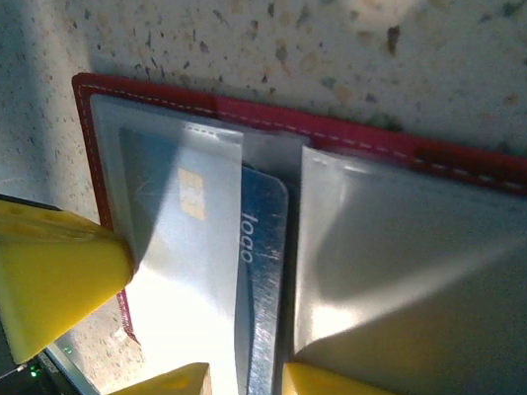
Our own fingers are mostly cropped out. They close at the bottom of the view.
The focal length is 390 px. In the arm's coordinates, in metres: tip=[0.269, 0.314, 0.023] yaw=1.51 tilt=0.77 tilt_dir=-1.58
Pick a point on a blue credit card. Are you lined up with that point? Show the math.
Blue credit card: at (261, 293)
Where the gripper would land if it went straight down: (263, 367)
Offset right in the image ~ -0.001 m
Offset up in the image ~ 0.023 m
Image right, in the arm's axes = (cos(yaw), sin(yaw)) = (cos(1.51), sin(1.51)) = (0.061, 0.998)
Image up, in the arm's axes = (-sin(yaw), cos(yaw)) = (-0.998, 0.061)
Move = offset right * image right + offset up * image up = -0.001 * (0.061, 0.998) + 0.023 * (-0.998, 0.061) = (-0.023, 0.000) m
Target = tip + move = (0.269, 0.314) + (-0.023, 0.000) = (0.246, 0.314) m
Distance to move = sqrt((-0.023)**2 + 0.000**2) = 0.023 m
Lined up (within 0.02 m)? 0.023 >= 0.02, so no
